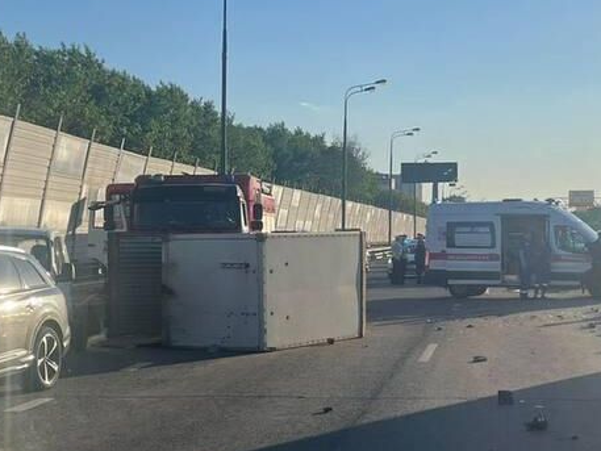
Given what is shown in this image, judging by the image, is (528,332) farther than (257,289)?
Yes

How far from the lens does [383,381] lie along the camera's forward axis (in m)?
13.9

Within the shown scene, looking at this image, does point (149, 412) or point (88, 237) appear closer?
point (149, 412)

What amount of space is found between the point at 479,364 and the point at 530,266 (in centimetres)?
1678

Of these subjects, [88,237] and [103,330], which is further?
[88,237]

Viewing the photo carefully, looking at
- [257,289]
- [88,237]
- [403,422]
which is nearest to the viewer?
[403,422]

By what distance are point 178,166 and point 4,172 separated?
1190 centimetres

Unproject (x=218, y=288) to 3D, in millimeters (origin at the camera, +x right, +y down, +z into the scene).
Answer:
(-1254, 976, 17428)

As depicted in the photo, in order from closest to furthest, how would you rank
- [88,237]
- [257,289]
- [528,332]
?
1. [257,289]
2. [528,332]
3. [88,237]

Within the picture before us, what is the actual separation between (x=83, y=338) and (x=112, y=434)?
7.51 m

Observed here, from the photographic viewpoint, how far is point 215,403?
480 inches

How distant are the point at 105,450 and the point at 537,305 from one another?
2156 cm

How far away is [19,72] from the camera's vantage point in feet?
239

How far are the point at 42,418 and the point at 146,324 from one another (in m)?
6.61

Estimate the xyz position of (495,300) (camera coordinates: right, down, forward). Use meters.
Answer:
(5.56, 2.15, 32.43)

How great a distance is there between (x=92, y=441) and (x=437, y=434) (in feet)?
10.0

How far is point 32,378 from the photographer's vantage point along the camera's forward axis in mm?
13247

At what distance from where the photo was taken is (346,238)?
1979cm

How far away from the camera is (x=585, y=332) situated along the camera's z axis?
21096mm

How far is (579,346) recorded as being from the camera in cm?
1834

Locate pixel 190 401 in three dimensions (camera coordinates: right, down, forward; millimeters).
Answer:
(-1208, 1929, 12347)

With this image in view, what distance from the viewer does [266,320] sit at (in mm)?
17366

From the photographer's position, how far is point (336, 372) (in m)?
14.9
